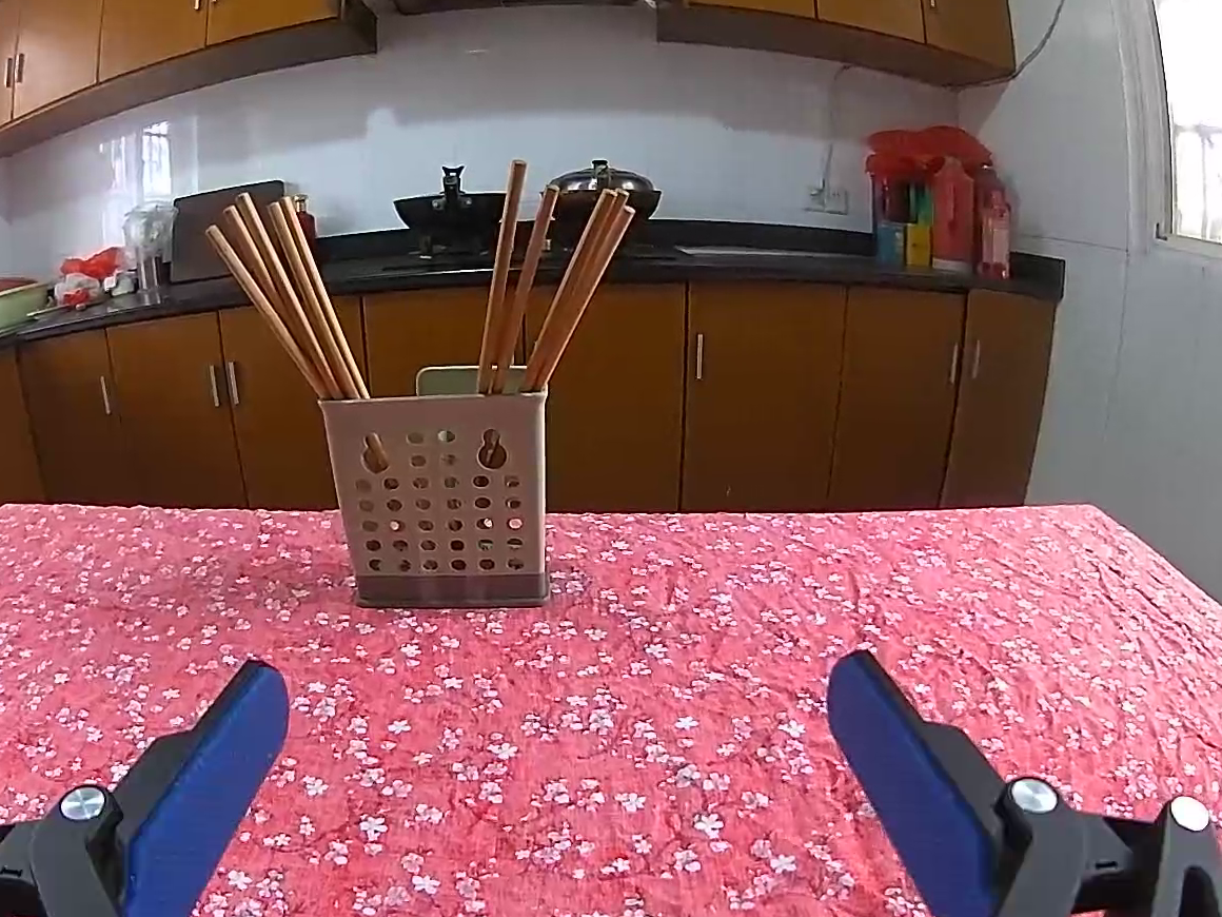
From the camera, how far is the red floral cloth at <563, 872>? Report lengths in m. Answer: 0.227 m
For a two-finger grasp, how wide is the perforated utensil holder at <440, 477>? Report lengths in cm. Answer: 12.6 cm
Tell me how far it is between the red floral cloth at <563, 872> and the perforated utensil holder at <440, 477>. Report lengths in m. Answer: 0.230 m
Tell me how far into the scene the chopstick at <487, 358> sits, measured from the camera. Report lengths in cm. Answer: 34.6 cm
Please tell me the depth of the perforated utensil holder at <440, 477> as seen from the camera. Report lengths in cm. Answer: 37.8 cm
